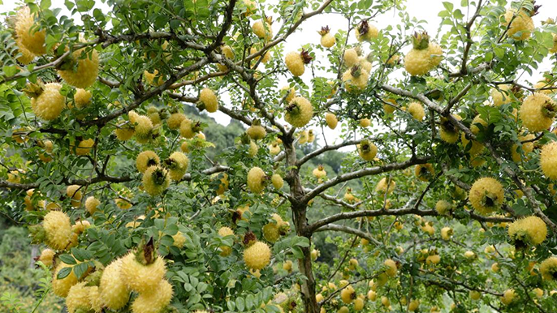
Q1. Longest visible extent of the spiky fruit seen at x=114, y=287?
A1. 0.039 metres

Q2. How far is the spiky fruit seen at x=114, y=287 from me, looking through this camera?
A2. 0.346 metres

